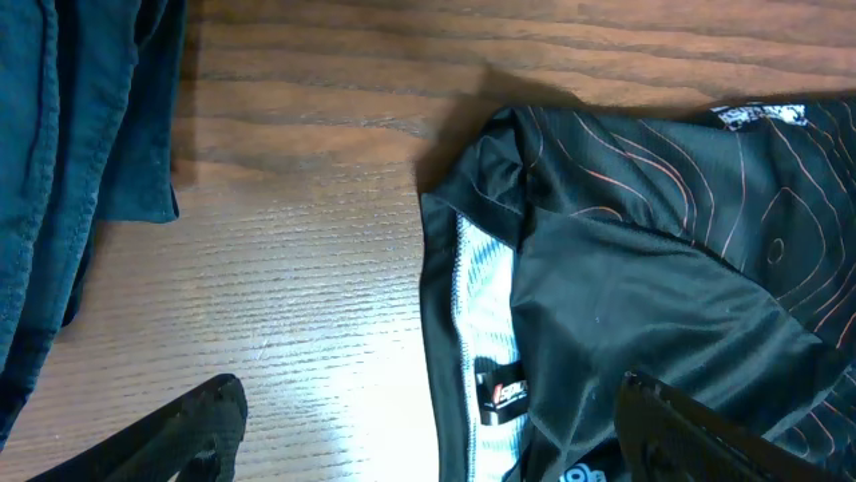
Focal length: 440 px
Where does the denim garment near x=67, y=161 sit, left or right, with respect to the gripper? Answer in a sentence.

The denim garment near x=67, y=161 lies to the gripper's left.

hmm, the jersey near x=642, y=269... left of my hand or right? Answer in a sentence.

Relative to the gripper, the jersey near x=642, y=269 is on the right.

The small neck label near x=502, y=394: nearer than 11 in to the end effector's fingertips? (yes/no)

yes

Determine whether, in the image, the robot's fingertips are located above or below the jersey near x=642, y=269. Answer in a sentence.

In the image, the robot's fingertips are below the jersey near x=642, y=269.

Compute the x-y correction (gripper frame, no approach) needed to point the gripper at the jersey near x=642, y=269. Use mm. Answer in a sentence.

To center the jersey near x=642, y=269 on the tool axis, the gripper moves 104 mm to the right and 34 mm down.

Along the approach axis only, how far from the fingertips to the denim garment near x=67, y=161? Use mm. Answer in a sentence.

The remaining forward travel before the fingers are even with the denim garment near x=67, y=161 is 50 mm.

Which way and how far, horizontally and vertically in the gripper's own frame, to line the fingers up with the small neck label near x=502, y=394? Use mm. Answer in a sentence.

Aligning the claw with the small neck label near x=502, y=394 in the end effector's frame takes 36 mm to the right and 92 mm down.

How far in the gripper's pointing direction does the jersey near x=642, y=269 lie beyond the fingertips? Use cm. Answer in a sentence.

In the gripper's forward direction, the gap from the tips to the jersey near x=642, y=269 measures 11 cm.

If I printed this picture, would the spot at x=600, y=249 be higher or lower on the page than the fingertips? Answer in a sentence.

The spot at x=600, y=249 is higher in the picture.

